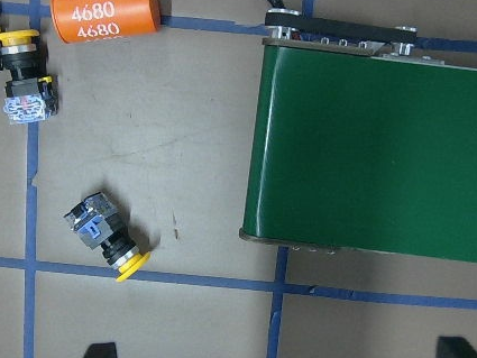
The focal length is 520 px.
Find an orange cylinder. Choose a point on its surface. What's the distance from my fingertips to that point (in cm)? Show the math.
Where the fingertips would meet: pixel (272, 351), depth ≈ 16.0 cm
Orange cylinder: pixel (110, 8), depth ≈ 41.5 cm
Forward = object depth - fingertip depth = 41.5 - 16.0 = 25.5 cm
Right of the fingertips ≈ -10.9 cm
Down from the fingertips ≈ -18.2 cm
Total distance = √(forward² + right² + down²) = √(25.5² + (-10.9)² + (-18.2)²) = 33.2 cm
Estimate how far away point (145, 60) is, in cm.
46.6
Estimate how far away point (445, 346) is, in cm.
13.9
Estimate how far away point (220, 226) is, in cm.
49.2
